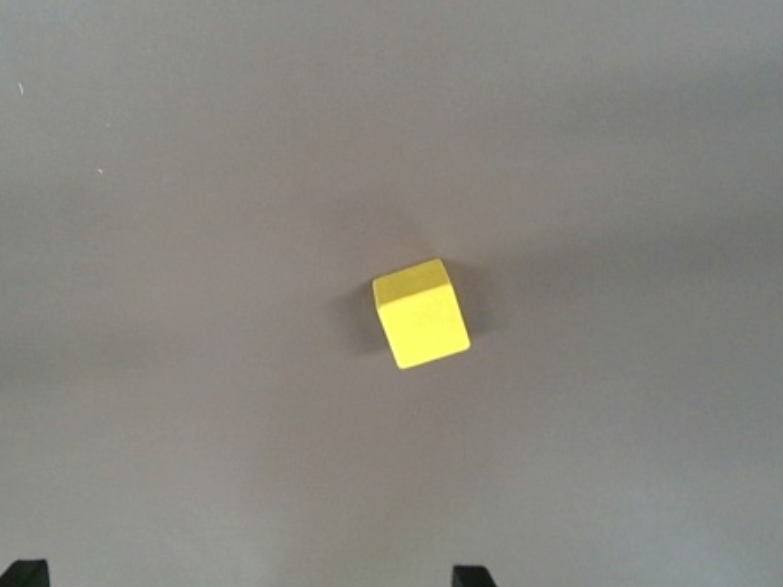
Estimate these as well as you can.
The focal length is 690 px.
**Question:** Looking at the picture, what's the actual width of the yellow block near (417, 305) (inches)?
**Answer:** 2.0 inches

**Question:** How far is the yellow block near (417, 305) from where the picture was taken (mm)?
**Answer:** 435 millimeters

